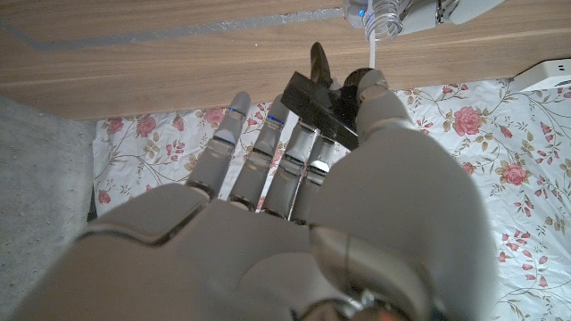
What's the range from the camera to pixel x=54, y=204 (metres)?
Pixel x=54, y=204 lies at roughly 0.529 m from the camera.
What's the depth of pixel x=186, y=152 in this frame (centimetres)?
Measured from the camera, pixel x=186, y=152 is 58.9 cm away.
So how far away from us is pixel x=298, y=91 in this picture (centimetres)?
In this image, the depth of pixel x=298, y=91 is roughly 11.7 cm.
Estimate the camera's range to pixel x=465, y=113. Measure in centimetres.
Relative to the camera, pixel x=465, y=113 sits at a depth of 57.6 cm.
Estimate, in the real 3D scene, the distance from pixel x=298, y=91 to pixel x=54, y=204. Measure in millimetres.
The straight-line distance between pixel x=298, y=91 and pixel x=54, y=204 is 766 mm.
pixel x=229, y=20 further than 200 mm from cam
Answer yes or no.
yes
